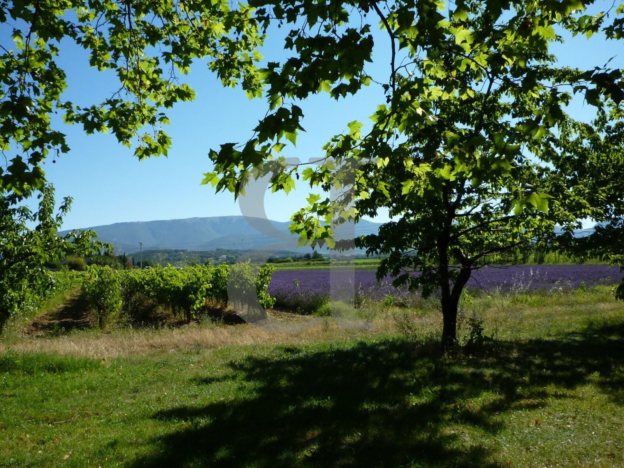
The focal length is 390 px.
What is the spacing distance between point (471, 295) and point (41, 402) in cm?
1805

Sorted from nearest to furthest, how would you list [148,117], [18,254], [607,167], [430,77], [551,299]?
[430,77]
[148,117]
[18,254]
[607,167]
[551,299]

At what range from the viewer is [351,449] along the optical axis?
450 cm

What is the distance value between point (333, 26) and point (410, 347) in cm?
816

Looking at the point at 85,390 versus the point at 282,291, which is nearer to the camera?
the point at 85,390

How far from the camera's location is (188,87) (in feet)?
23.9

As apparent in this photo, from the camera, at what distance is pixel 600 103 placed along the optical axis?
2.98 m

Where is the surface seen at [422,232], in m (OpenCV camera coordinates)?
(2.40, -0.02, 8.49)

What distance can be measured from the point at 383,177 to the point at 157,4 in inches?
189

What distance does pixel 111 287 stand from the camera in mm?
15665

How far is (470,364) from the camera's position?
8.29 m

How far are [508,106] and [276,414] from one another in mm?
7633

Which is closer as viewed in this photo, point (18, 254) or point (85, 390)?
point (85, 390)

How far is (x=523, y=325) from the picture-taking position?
1287 centimetres

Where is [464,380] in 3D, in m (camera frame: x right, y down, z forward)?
(2.83, 2.74, 7.20)

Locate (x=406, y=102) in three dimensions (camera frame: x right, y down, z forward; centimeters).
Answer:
(87, -121, 364)

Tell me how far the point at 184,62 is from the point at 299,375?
20.9 feet

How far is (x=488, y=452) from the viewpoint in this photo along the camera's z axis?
14.2 ft

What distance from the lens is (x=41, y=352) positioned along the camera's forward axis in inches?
362

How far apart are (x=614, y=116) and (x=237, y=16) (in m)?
9.21

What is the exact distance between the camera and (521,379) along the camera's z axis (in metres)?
7.29

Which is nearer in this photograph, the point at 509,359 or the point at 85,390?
the point at 85,390

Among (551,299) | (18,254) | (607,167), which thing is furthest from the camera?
(551,299)
